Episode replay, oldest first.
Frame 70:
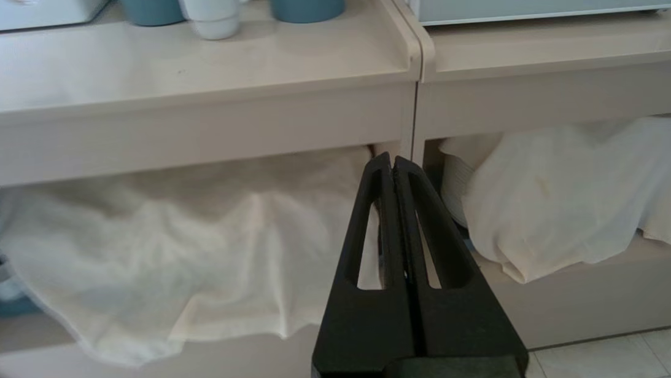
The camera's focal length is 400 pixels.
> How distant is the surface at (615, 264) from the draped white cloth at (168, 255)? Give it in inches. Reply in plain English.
About 36.4 inches apart.
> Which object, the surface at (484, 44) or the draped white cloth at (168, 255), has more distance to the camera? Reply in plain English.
The draped white cloth at (168, 255), I'd say.
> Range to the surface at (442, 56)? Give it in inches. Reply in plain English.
It's about 19.4 inches away.
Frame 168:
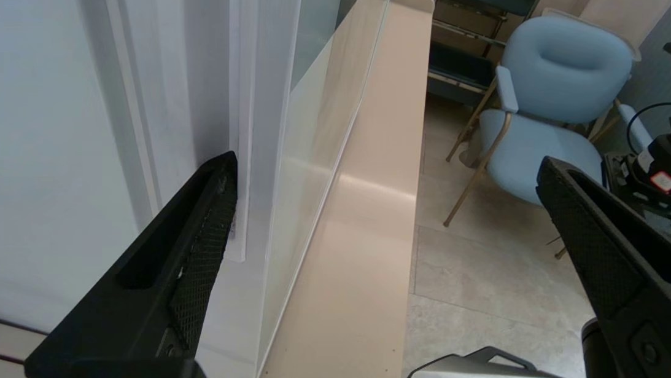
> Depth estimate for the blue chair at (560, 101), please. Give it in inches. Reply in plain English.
It's about 61.5 inches away.
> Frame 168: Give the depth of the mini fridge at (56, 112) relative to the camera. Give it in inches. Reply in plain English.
Depth: 4.8 inches.
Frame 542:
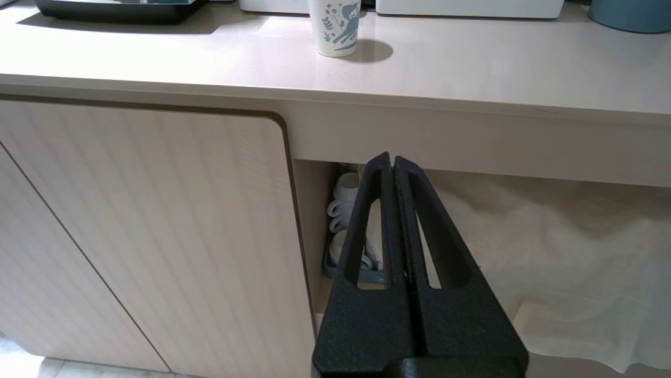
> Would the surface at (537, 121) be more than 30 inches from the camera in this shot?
no
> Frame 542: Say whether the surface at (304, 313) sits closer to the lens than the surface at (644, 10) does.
no
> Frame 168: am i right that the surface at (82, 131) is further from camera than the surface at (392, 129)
no
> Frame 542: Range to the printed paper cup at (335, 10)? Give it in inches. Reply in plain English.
It's roughly 18.4 inches from the lens.
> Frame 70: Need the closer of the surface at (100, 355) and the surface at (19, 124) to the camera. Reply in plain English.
The surface at (19, 124), by the look of it.
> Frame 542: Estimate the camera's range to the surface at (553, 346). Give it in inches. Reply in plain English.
Maybe 28.9 inches.
